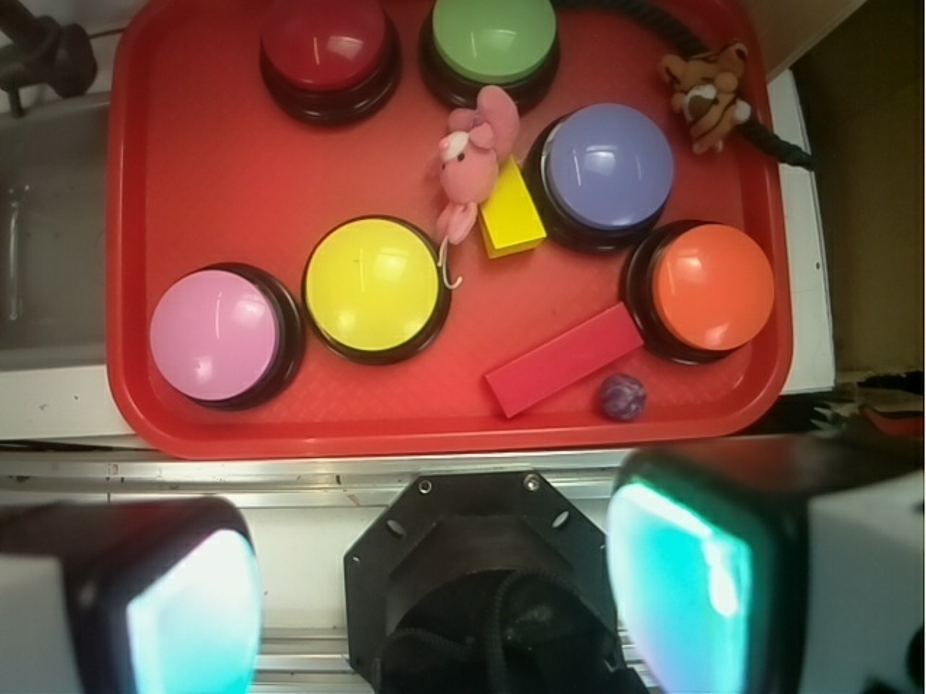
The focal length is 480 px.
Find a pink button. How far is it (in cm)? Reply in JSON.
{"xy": [213, 321], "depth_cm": 24.8}
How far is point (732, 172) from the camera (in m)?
0.30
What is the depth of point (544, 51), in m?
0.26
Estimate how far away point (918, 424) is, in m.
0.26
